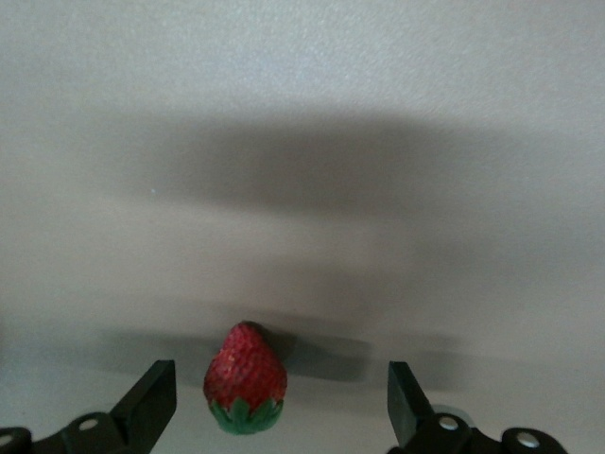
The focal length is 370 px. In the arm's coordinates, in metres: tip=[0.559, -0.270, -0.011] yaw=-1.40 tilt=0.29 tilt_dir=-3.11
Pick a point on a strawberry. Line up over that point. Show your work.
Strawberry: at (247, 378)
Where the gripper would land: (282, 369)
Error right in the image ≈ -0.010 m
Error up in the image ≈ 0.019 m (measured in the arm's xy plane; from this camera angle, the point appears below the landing spot)
Image right, in the arm's axes = (cos(yaw), sin(yaw)) = (cos(-1.40), sin(-1.40)) = (0.170, -0.985)
Image up, in the arm's axes = (-sin(yaw), cos(yaw)) = (0.985, 0.170)
Move = error right × image right + error up × image up = -0.010 × (0.170, -0.985) + 0.019 × (0.985, 0.170) = (0.017, 0.013) m
Goal = tip + move = (0.559, -0.270) + (0.017, 0.013) = (0.576, -0.257) m
Length of the move = √(0.017² + 0.013²) = 0.021 m
Lined up already (within 0.02 m)? 0.021 ≥ 0.02, so no
